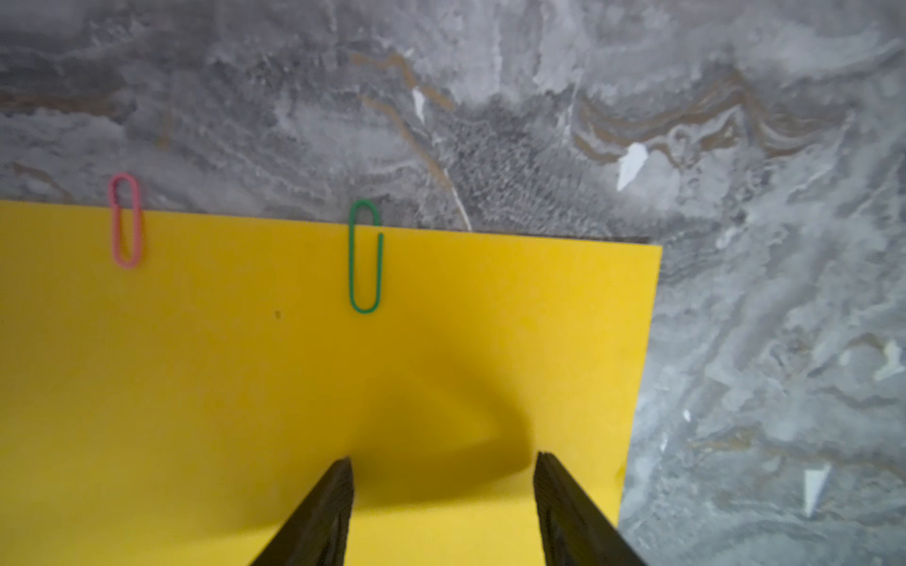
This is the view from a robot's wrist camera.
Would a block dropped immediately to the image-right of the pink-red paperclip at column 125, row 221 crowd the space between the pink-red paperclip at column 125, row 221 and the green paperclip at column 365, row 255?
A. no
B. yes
B
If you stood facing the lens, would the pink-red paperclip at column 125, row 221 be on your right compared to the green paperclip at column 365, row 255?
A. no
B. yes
B
